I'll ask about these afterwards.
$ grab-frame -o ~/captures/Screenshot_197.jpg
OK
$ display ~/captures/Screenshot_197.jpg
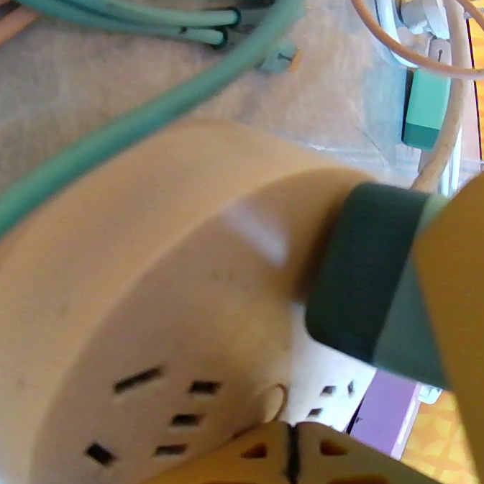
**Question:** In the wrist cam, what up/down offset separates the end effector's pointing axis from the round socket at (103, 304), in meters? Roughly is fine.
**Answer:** Up by 0.05 metres

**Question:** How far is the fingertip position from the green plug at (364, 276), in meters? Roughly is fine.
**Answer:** 0.05 metres

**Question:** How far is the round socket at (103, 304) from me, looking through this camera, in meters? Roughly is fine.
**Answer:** 0.05 metres

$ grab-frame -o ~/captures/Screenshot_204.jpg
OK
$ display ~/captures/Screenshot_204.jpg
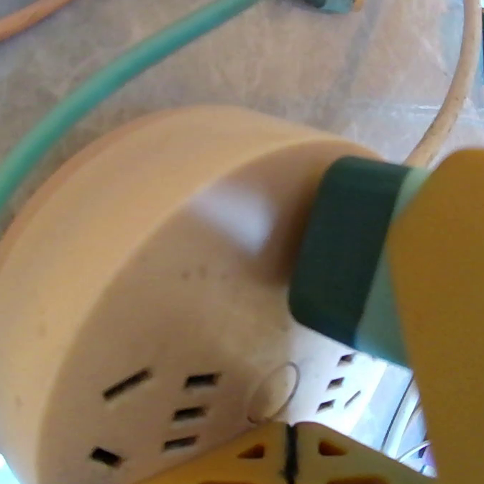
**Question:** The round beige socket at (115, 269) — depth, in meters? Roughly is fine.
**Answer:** 0.05 metres

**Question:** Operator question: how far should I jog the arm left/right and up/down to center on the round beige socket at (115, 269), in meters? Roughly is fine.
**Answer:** Left by 0.01 metres; up by 0.05 metres

